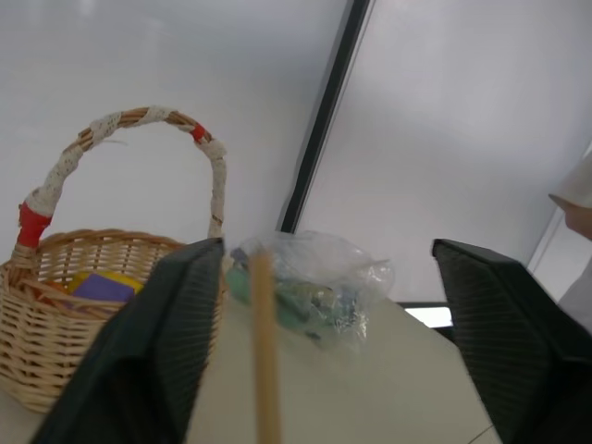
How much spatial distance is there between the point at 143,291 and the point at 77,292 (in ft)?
1.084

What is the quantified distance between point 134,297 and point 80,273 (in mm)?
397

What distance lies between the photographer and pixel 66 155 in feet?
0.921

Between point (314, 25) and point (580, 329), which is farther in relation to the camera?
point (314, 25)

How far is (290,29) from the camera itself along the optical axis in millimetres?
764

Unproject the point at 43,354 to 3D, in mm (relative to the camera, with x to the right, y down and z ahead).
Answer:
(-197, 102, 284)

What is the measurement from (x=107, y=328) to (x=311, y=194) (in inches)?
35.64

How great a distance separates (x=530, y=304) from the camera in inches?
2.60

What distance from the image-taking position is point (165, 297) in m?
0.068

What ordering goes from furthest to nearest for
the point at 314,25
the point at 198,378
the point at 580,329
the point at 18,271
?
the point at 314,25, the point at 18,271, the point at 198,378, the point at 580,329

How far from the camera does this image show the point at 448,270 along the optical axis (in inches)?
3.80

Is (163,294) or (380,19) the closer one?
(163,294)

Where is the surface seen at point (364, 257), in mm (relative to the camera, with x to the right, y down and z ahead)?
(135, 64, 710)

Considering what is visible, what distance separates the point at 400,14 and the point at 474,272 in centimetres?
98.9

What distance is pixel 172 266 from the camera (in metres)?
0.078

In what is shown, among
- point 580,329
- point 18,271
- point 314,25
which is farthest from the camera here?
point 314,25

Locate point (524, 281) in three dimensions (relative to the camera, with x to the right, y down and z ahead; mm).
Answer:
(45, 11, 71)

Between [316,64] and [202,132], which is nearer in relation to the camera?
[202,132]

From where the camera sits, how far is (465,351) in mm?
85

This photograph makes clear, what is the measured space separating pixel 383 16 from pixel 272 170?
1.507ft

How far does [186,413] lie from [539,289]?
0.242ft

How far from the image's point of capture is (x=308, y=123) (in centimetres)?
87.3

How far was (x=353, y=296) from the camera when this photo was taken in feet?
1.840
